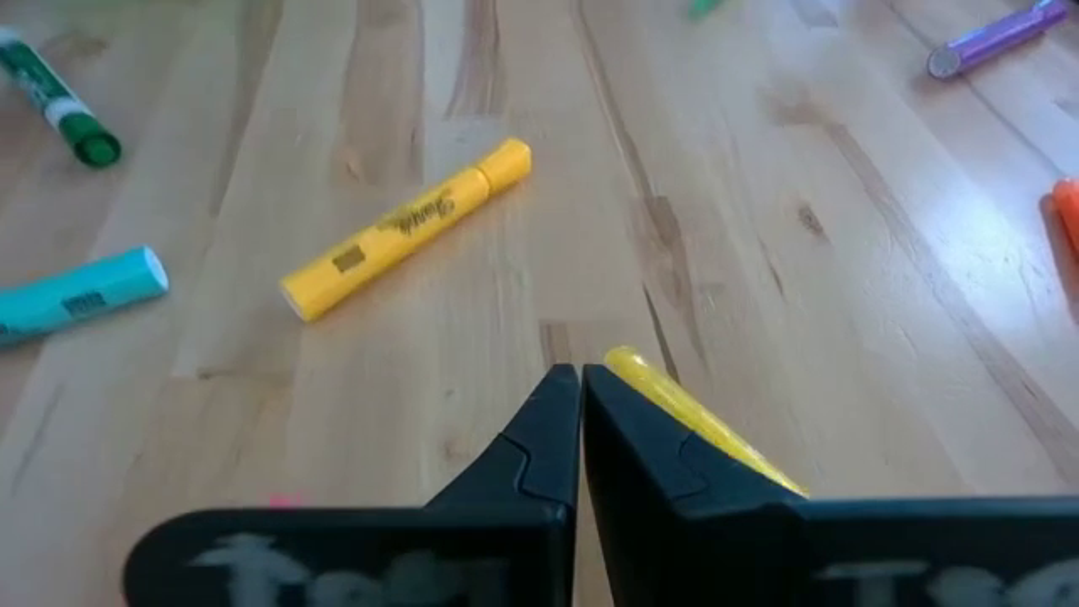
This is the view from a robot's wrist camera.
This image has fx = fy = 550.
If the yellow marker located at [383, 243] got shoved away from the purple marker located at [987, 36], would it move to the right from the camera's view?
no
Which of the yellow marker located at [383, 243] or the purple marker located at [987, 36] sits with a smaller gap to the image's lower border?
the yellow marker
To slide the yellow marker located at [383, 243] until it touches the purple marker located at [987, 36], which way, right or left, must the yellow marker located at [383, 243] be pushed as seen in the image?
right
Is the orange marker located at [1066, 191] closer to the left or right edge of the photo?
right
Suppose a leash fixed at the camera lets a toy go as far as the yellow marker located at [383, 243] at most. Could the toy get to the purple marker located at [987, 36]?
no
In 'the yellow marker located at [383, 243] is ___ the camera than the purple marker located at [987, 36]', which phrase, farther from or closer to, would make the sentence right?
closer to
